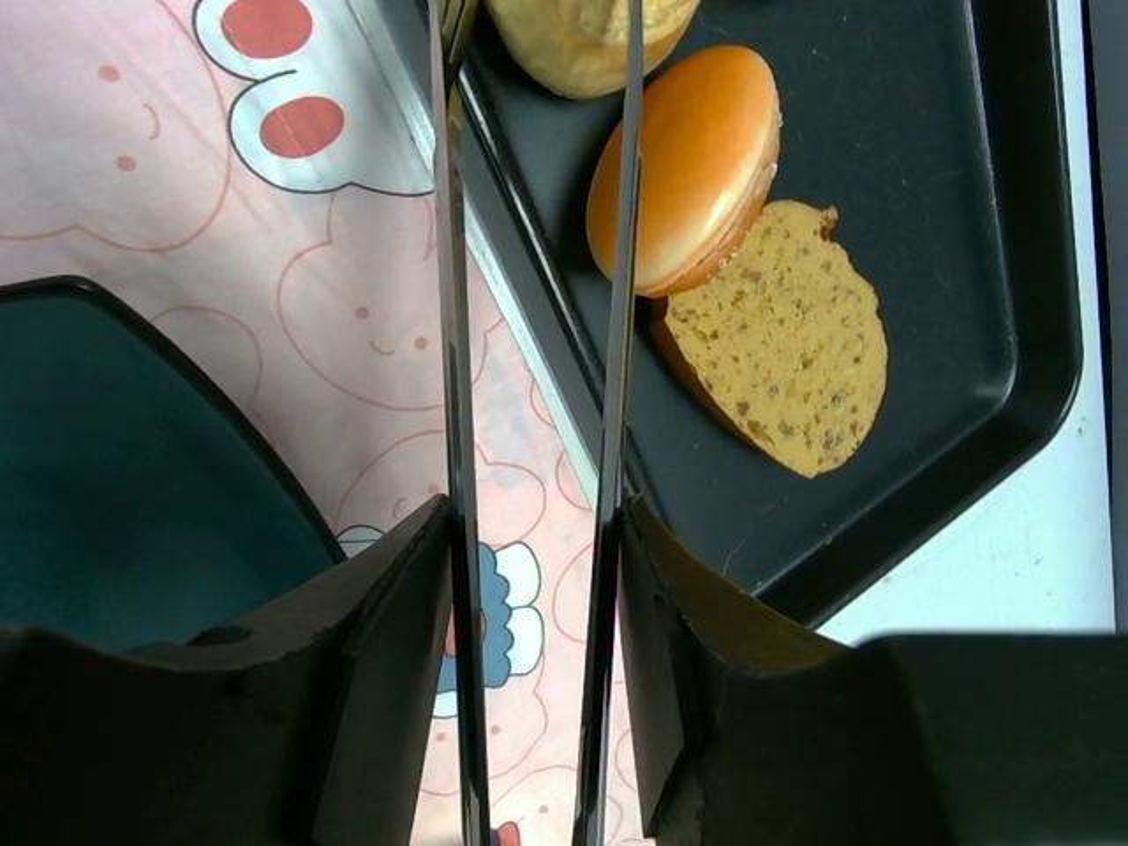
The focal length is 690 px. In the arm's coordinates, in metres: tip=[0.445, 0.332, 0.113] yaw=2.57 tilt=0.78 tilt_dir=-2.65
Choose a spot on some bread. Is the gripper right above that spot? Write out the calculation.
Bread: at (573, 36)
Where the gripper would land: (427, 425)
Error right in the picture ≈ 0.035 m
Error up in the picture ≈ 0.113 m
Picture right, in the arm's axes = (cos(yaw), sin(yaw)) = (cos(2.57), sin(2.57)) = (-0.841, 0.541)
Picture up, in the arm's axes = (-sin(yaw), cos(yaw)) = (-0.541, -0.841)
Move = error right * picture right + error up * picture up = 0.035 * (-0.841, 0.541) + 0.113 * (-0.541, -0.841) = (-0.091, -0.076) m
Goal = tip + move = (0.445, 0.332) + (-0.091, -0.076) = (0.354, 0.256) m
Distance to move = sqrt((-0.091)^2 + (-0.076)^2) = 0.119 m
Lined up (within 0.02 m)? 0.119 >= 0.02, so no
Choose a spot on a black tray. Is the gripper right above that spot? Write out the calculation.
Black tray: at (917, 141)
Where the gripper would land: (427, 425)
Error right in the picture ≈ 0.209 m
Error up in the picture ≈ 0.105 m
Picture right, in the arm's axes = (cos(yaw), sin(yaw)) = (cos(2.57), sin(2.57)) = (-0.841, 0.541)
Picture up, in the arm's axes = (-sin(yaw), cos(yaw)) = (-0.541, -0.841)
Move = error right * picture right + error up * picture up = 0.209 * (-0.841, 0.541) + 0.105 * (-0.541, -0.841) = (-0.233, 0.025) m
Goal = tip + move = (0.445, 0.332) + (-0.233, 0.025) = (0.212, 0.357) m
Distance to move = sqrt((-0.233)^2 + 0.025^2) = 0.234 m
Lined up (within 0.02 m)? 0.234 >= 0.02, so no
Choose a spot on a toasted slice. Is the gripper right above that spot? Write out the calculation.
Toasted slice: at (785, 344)
Where the gripper would land: (427, 425)
Error right in the picture ≈ 0.129 m
Error up in the picture ≈ 0.025 m
Picture right, in the arm's axes = (cos(yaw), sin(yaw)) = (cos(2.57), sin(2.57)) = (-0.841, 0.541)
Picture up, in the arm's axes = (-sin(yaw), cos(yaw)) = (-0.541, -0.841)
Move = error right * picture right + error up * picture up = 0.129 * (-0.841, 0.541) + 0.025 * (-0.541, -0.841) = (-0.122, 0.049) m
Goal = tip + move = (0.445, 0.332) + (-0.122, 0.049) = (0.323, 0.381) m
Distance to move = sqrt((-0.122)^2 + 0.049^2) = 0.131 m
Lined up (within 0.02 m)? 0.131 >= 0.02, so no
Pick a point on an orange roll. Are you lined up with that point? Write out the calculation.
Orange roll: at (691, 159)
Where the gripper would land: (427, 425)
Error right in the picture ≈ 0.065 m
Error up in the picture ≈ 0.081 m
Picture right, in the arm's axes = (cos(yaw), sin(yaw)) = (cos(2.57), sin(2.57)) = (-0.841, 0.541)
Picture up, in the arm's axes = (-sin(yaw), cos(yaw)) = (-0.541, -0.841)
Move = error right * picture right + error up * picture up = 0.065 * (-0.841, 0.541) + 0.081 * (-0.541, -0.841) = (-0.098, -0.033) m
Goal = tip + move = (0.445, 0.332) + (-0.098, -0.033) = (0.347, 0.299) m
Distance to move = sqrt((-0.098)^2 + (-0.033)^2) = 0.103 m
Lined up (within 0.02 m)? 0.103 >= 0.02, so no
